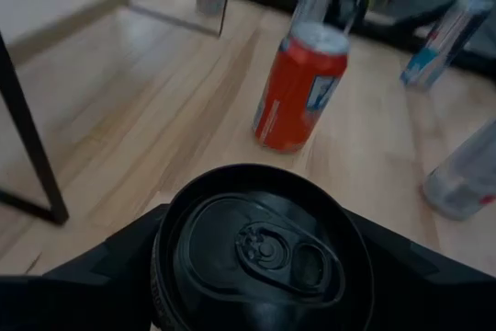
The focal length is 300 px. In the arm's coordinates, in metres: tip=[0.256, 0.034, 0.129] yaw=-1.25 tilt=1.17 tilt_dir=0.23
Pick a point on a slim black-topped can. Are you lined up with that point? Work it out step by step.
Slim black-topped can: pixel (262, 253)
Going straight down, the gripper lands at: (248, 220)
Error right in the picture: about -0.003 m
Error up in the picture: about -0.025 m
Picture right, in the arm's axes = (cos(yaw), sin(yaw)) = (cos(-1.25), sin(-1.25)) = (0.315, -0.949)
Picture up, in the arm's axes = (-sin(yaw), cos(yaw)) = (0.949, 0.315)
Move = error right * picture right + error up * picture up = -0.003 * (0.315, -0.949) + (-0.025) * (0.949, 0.315) = (-0.025, -0.005) m
Target = tip + move = (0.256, 0.034) + (-0.025, -0.005) = (0.231, 0.029) m
Length of the move = sqrt((-0.025)^2 + (-0.005)^2) = 0.025 m
Lined up (within 0.02 m)? 0.025 >= 0.02, so no
